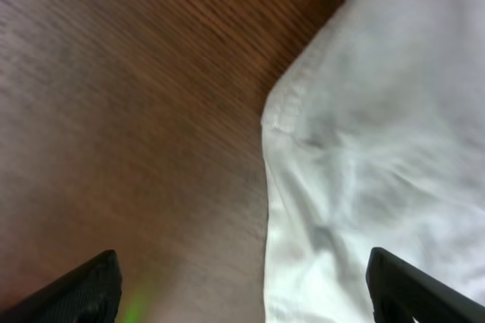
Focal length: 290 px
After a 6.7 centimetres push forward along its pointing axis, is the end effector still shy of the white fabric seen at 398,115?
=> Nope
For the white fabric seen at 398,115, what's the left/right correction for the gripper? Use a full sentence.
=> Laterally, the white fabric seen at 398,115 lies away from the gripper tips by 57 millimetres to the right.
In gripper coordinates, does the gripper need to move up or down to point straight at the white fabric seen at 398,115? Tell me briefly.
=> Move up.
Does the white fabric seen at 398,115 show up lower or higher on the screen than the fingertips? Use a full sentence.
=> The white fabric seen at 398,115 is higher in the photo.
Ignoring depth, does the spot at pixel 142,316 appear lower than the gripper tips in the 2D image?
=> Yep.
